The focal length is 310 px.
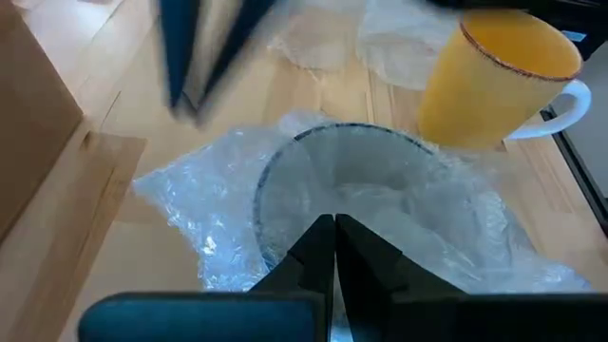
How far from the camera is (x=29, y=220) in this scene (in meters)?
0.194

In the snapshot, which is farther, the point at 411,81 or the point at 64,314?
the point at 411,81

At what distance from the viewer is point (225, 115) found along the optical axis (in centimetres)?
26.6

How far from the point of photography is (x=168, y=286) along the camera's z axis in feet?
0.614

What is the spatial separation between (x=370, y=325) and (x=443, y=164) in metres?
0.089

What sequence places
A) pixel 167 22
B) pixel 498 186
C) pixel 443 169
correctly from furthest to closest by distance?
1. pixel 498 186
2. pixel 443 169
3. pixel 167 22

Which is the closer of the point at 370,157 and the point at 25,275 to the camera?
the point at 370,157

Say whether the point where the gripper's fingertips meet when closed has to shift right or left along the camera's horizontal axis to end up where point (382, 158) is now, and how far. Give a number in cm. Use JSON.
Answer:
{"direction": "right", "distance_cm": 2.4}

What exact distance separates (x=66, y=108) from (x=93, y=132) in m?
0.025

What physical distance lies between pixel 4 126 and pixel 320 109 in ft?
0.716

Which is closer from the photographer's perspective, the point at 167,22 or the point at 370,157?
the point at 167,22

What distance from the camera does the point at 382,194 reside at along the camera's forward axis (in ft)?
0.458

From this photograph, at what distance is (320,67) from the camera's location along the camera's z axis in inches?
12.58

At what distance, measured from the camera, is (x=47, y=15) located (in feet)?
0.985

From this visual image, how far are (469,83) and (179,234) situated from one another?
0.231 m

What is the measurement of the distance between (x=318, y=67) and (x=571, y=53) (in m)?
0.205

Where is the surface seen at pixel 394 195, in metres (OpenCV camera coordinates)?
(0.040, 0.010, 0.140)

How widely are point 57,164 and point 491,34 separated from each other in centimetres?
34.2

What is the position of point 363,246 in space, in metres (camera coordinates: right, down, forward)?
(0.014, 0.018, 0.078)

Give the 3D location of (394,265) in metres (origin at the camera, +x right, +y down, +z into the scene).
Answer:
(0.020, 0.020, 0.068)

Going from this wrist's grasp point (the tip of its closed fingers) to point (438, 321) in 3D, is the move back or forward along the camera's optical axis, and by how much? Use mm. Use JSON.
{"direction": "back", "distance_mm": 69}

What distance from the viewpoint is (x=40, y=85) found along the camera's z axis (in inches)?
7.37

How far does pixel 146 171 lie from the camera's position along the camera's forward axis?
0.226 meters

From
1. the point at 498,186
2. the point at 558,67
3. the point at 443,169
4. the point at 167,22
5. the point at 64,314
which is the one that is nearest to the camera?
the point at 167,22

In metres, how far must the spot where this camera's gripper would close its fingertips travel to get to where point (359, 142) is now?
0.047

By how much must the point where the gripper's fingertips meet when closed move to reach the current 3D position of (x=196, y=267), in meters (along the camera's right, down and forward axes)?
(-0.081, 0.040, 0.086)

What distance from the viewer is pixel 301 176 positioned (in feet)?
0.429
